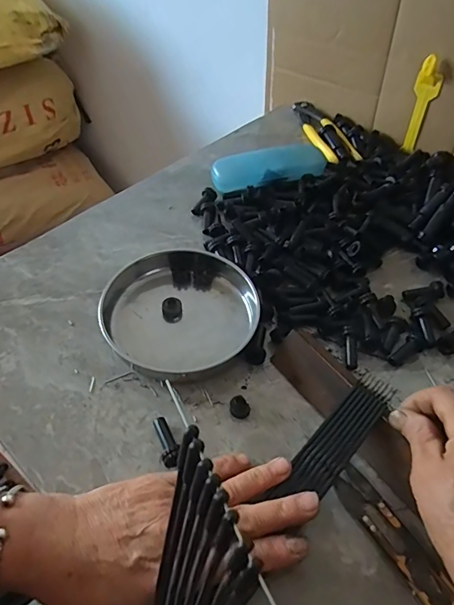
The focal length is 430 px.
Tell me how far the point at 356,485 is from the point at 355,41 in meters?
0.59

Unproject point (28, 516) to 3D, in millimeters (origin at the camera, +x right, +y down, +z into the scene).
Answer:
(-118, 128, 258)

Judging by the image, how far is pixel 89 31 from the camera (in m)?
1.21

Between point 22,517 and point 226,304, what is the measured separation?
24.5 cm

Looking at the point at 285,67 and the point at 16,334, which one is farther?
the point at 285,67

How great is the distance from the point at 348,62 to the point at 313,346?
1.601ft

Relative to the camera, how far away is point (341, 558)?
289 mm

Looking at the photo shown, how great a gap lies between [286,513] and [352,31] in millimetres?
626

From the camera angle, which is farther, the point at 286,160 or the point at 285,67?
the point at 285,67

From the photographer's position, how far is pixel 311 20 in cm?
63.1

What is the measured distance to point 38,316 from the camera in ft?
1.35

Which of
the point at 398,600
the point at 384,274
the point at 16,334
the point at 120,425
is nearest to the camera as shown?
the point at 398,600

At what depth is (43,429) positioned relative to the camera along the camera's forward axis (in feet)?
1.11

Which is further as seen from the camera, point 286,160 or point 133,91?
point 133,91

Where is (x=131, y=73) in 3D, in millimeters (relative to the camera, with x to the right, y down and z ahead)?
(-292, -700, 1317)

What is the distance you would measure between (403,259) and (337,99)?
336 millimetres

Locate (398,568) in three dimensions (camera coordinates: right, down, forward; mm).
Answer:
(113, 175, 284)

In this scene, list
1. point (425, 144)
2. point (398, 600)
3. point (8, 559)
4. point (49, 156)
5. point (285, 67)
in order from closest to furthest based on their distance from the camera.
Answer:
1. point (8, 559)
2. point (398, 600)
3. point (425, 144)
4. point (285, 67)
5. point (49, 156)

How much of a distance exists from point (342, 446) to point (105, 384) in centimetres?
19.8

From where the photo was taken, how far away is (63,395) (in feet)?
1.17

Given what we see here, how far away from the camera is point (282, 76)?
713 millimetres

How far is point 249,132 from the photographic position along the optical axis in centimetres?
65.8

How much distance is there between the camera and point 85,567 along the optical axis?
0.811ft
